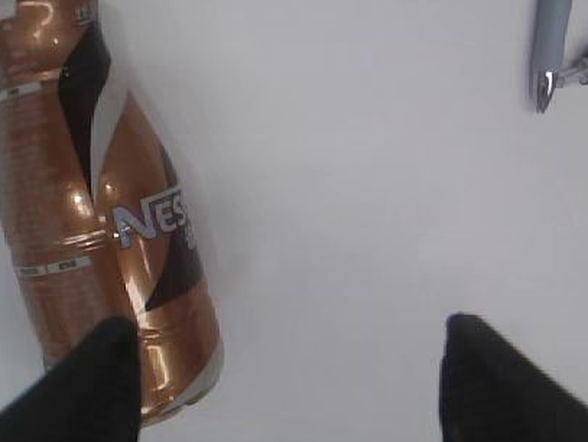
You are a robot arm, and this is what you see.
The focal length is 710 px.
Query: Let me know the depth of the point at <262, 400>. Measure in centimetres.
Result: Roughly 29.1 centimetres.
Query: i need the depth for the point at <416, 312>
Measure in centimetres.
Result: It's roughly 29.9 centimetres from the lens.
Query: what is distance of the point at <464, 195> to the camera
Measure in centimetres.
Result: Approximately 29.4 centimetres.
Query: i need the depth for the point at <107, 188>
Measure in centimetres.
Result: I'd estimate 20.9 centimetres.
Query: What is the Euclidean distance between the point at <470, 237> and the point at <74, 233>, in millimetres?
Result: That's roughly 165 millimetres.
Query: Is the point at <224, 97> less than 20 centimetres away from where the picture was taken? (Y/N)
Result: N
